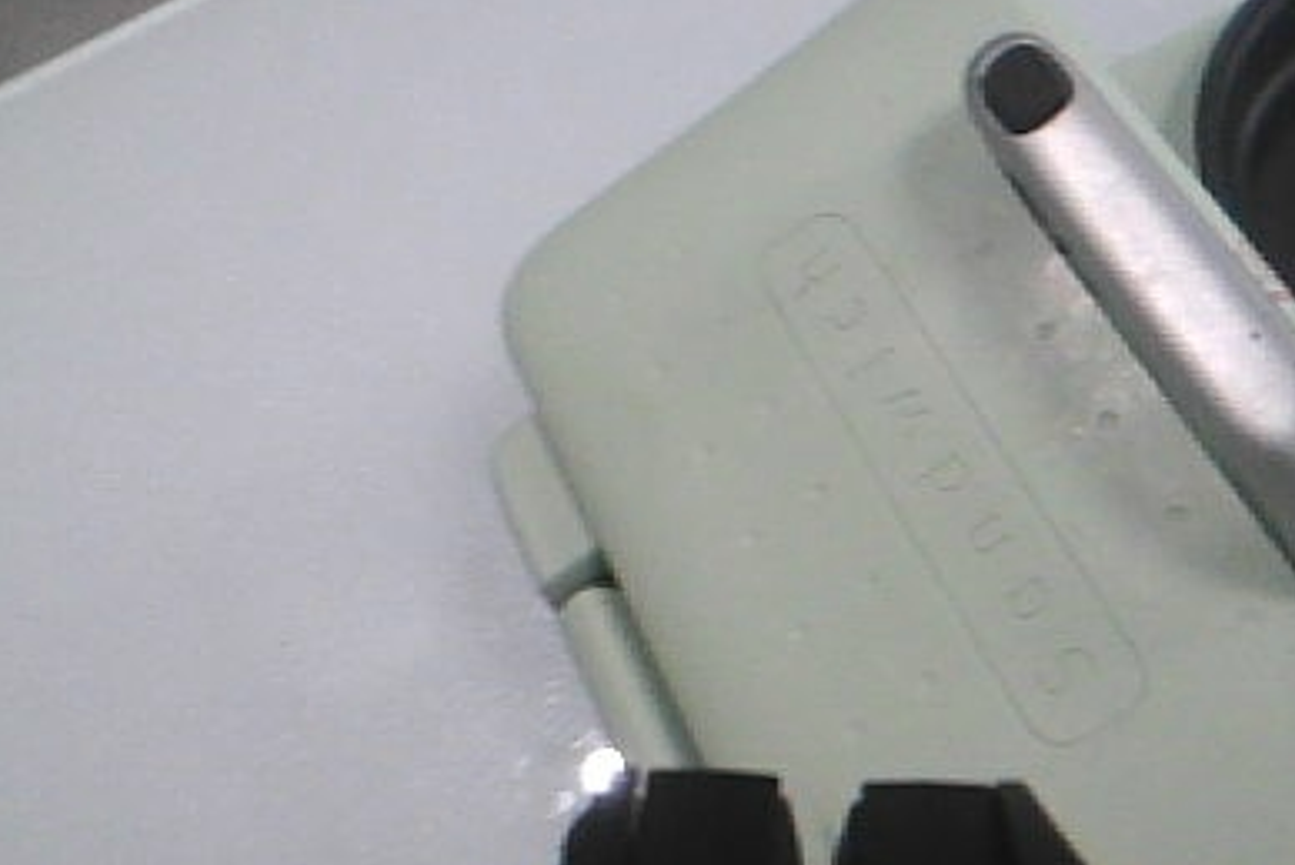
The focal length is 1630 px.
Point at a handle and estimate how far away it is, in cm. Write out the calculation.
Pixel: (1179, 282)
Edge pixels: (1135, 357), (1258, 265)
Apparent size = sqrt((1258 - 1135)^2 + (357 - 265)^2) = 154 px
True size ≈ 2.8 cm
Distance from the camera = focal length * true size / apparent size = 1630 * 2.8 / 154 = 29.6 cm
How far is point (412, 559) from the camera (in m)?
0.515
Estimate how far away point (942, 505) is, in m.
0.353
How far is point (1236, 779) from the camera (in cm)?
30.9
